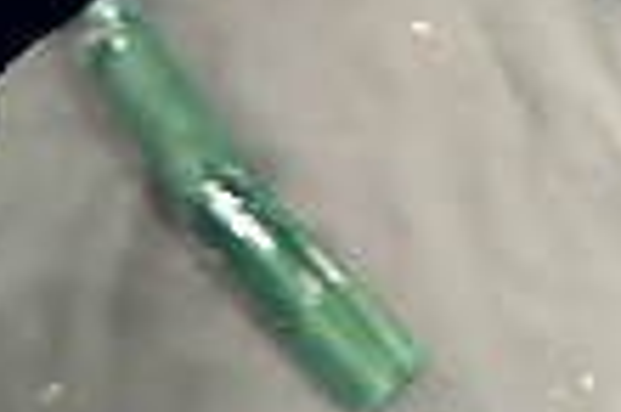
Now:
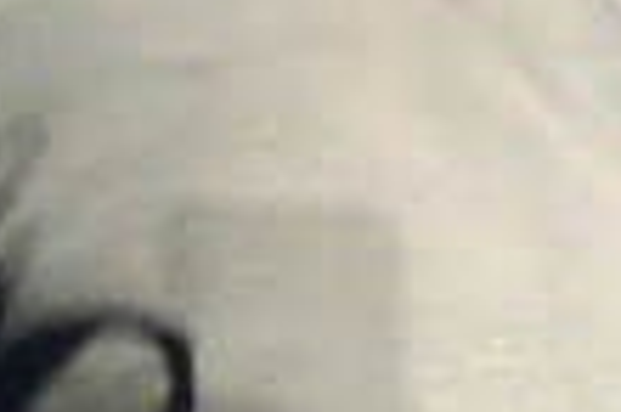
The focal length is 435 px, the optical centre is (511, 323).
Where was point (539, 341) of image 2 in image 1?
[550, 280]
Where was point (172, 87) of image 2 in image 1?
[435, 155]
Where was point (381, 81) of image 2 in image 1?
[509, 173]
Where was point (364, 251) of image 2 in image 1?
[494, 231]
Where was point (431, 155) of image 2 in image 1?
[523, 204]
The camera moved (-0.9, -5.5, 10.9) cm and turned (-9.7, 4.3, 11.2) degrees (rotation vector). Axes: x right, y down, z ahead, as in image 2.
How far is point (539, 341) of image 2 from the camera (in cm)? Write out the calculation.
In image 1: (550, 280)
Lens distortion: small
With the camera's turn undone = (550, 280) rotated by (9.7, -4.3, -11.2) degrees = (501, 200)
Parallax in y = 200 - 341 = -141 px
Pixels from centre = 200 - 323 = -123 px
Depth = (focal length × move down - pixels from centre × move ahead) / parallax = (435 × (-5.5) - (-123) × 10.9) / (-141) = (-2392.5 - (-1340.7)) / (-141) = -1051.8 / (-141) = 7.5 cm
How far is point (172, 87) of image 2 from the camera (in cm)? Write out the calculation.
In image 1: (435, 155)
Lens distortion: too large to triangulate
Depth by eye ≈ 5.1 cm
